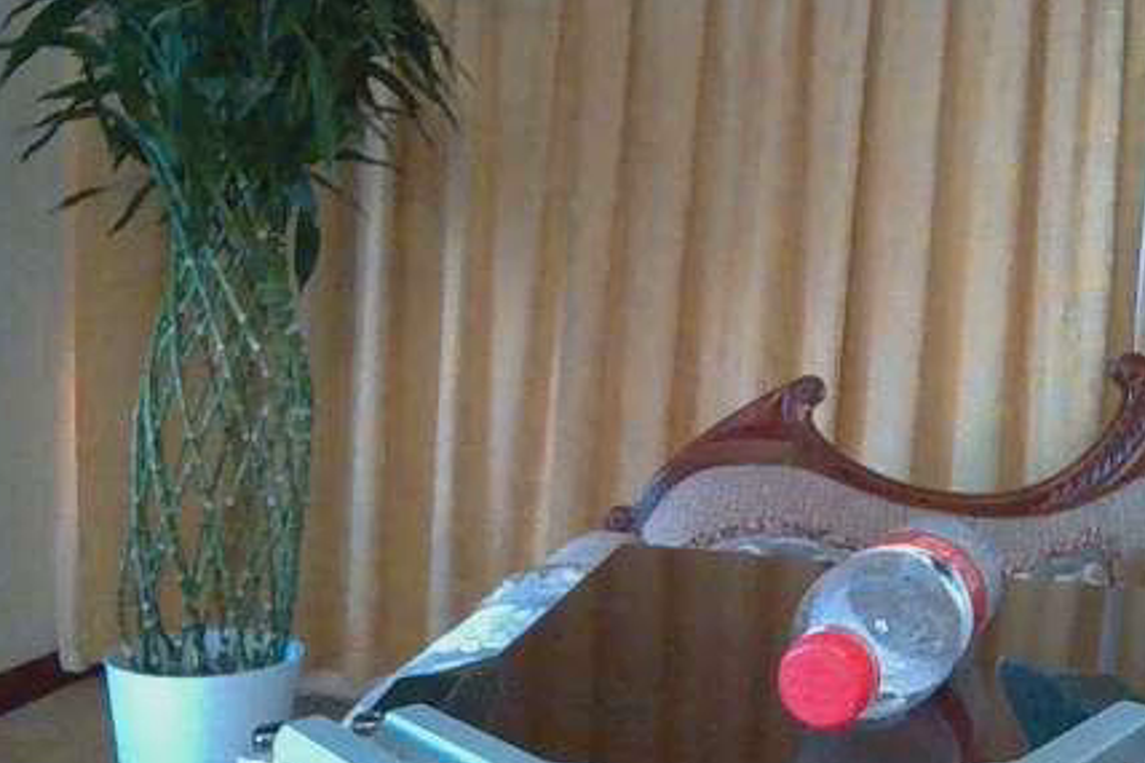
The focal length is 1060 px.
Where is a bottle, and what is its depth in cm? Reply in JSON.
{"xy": [836, 673], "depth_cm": 36.9}
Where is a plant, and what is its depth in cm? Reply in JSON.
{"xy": [242, 30], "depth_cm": 170.3}
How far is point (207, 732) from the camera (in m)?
1.780
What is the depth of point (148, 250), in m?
2.515
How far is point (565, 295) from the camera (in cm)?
243.9
